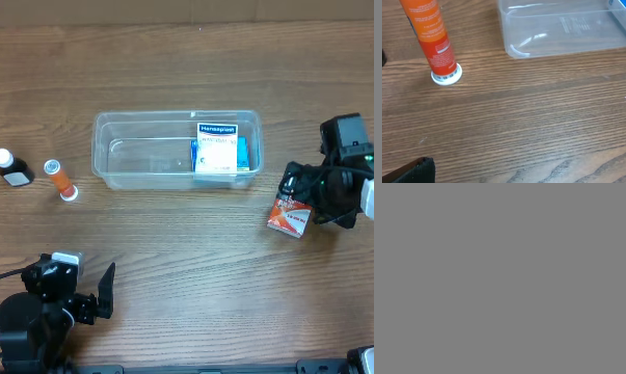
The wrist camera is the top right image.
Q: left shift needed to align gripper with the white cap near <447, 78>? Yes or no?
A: yes
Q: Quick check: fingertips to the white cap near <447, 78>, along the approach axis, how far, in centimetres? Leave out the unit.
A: 14.9
